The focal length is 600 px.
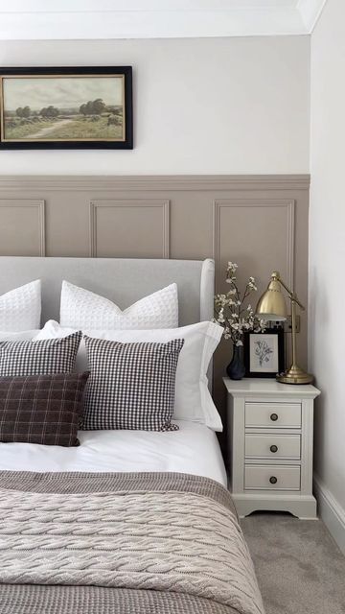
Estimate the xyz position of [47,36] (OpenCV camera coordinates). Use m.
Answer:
(-0.71, -1.54, 3.43)

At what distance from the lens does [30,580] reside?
1243mm

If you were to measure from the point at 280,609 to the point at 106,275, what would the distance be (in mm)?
1849

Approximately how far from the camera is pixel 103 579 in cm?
124

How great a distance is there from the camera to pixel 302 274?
3459 millimetres

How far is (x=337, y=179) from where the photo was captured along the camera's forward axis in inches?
112

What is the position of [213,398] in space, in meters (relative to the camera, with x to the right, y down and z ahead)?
(0.24, 0.53, 3.49)

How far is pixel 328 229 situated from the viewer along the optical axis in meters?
3.02

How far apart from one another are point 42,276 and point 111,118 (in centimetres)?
98

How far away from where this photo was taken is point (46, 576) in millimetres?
1248

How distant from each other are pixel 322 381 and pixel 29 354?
5.04ft

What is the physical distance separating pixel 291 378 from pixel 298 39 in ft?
6.21

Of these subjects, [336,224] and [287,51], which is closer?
[336,224]

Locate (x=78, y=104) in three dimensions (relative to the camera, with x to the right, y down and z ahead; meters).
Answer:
(-0.54, -1.15, 3.44)

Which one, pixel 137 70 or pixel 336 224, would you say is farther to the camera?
pixel 137 70

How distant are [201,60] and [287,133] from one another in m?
0.64

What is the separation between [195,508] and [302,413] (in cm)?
155

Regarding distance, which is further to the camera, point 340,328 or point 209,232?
point 209,232

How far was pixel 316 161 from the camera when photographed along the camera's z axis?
3.28m

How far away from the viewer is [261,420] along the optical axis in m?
3.07

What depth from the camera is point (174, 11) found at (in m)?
3.33
